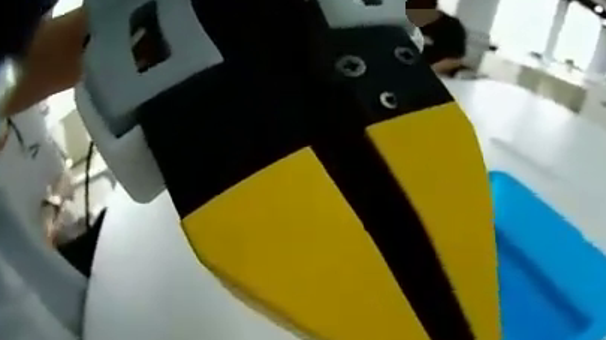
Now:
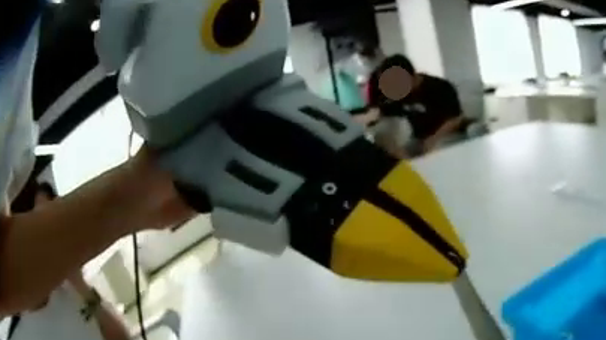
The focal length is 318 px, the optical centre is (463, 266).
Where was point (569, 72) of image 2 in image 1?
[575, 61]
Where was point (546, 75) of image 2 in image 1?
[553, 56]
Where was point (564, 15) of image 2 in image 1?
[597, 11]
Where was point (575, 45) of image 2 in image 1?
[594, 41]
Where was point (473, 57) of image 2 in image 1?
[490, 12]
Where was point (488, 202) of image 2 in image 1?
hidden
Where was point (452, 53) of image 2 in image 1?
[473, 1]
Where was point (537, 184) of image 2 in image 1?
[484, 130]
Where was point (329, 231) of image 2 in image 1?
moved
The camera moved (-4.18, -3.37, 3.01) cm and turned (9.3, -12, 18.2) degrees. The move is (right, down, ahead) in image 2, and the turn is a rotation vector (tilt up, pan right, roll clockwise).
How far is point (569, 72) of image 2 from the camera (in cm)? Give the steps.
In image 1: (575, 61)
Lens distortion: too large to triangulate
Estimated depth ≈ 431.0 cm
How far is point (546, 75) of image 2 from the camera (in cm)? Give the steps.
In image 1: (553, 56)
Lens distortion: too large to triangulate
Estimated depth ≈ 433.0 cm
